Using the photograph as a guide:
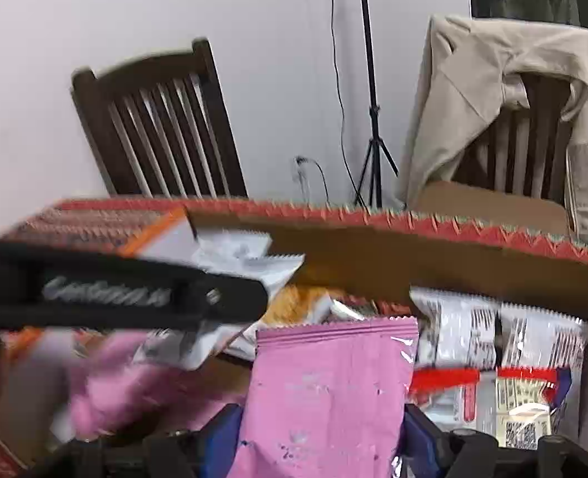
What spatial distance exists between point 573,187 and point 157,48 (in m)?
1.018

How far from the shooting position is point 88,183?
76.2cm

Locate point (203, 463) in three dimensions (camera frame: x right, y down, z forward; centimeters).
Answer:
(-2.3, 5.2, 8.6)

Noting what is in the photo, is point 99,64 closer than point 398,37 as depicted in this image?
Yes

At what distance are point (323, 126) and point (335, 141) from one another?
0.104 meters

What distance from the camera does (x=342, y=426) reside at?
0.112m

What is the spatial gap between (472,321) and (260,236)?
14.7 centimetres

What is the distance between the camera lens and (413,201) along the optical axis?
1.036 meters

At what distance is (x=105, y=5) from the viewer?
2.316 feet

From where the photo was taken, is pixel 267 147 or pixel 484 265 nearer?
pixel 484 265

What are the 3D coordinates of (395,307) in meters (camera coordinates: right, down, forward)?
(0.069, 0.046, 0.274)

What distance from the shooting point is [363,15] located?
53.25 inches

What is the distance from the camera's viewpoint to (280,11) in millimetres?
1193

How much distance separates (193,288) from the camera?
0.359 ft

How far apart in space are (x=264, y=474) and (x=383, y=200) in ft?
5.597

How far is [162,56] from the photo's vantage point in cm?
84.8

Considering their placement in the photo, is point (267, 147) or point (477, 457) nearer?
point (477, 457)

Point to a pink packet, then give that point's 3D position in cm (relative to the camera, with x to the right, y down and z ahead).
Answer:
(329,415), at (1.0, 5.3, 11.6)
